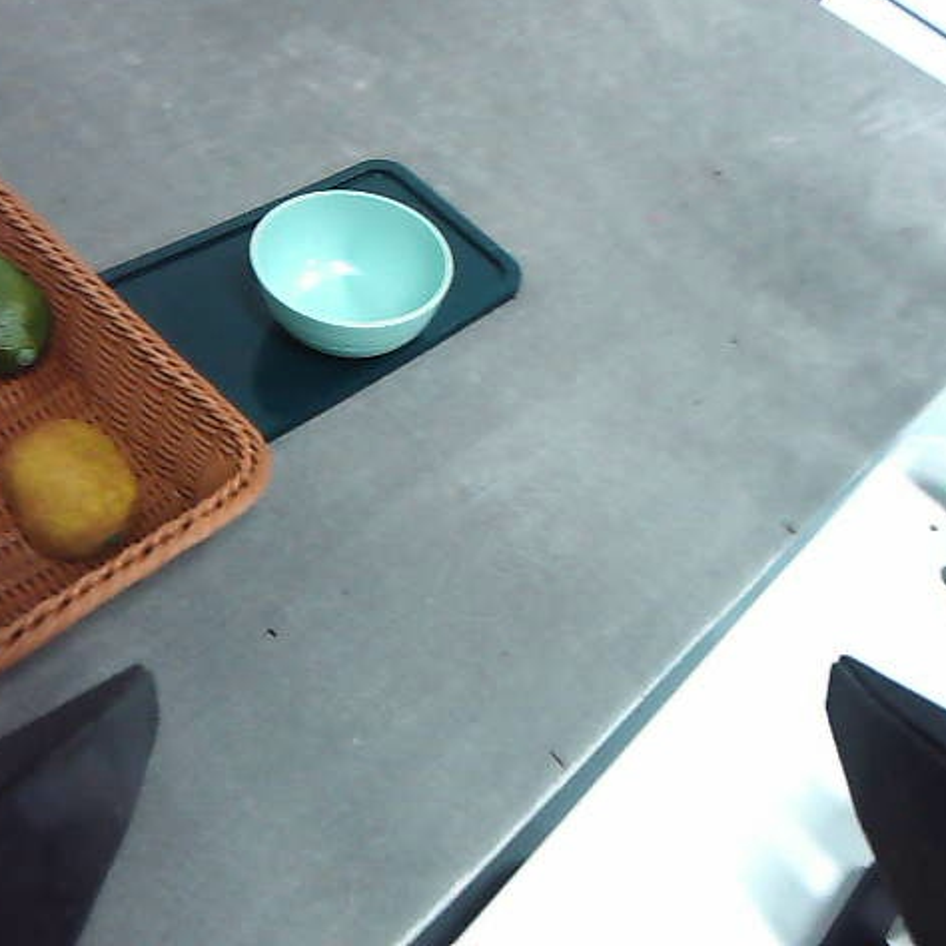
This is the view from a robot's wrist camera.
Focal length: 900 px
In the left-right direction, how far is the golden oval fruit from the fingers? Reply in plain English. Roughly 0.20 metres left for the golden oval fruit.
Teleop check — nudging the hand 0.14 metres forward, would it still be short of the brown wicker basket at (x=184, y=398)? (yes/no) Yes
How far in front of the tool tip does the golden oval fruit sit along the tool axis, ignoring sideways offset? Reply in plain English. 0.29 metres forward.
Find the left/right offset of the brown wicker basket relative to the tips of the gripper. Reply in plain English. 0.16 metres left or so.
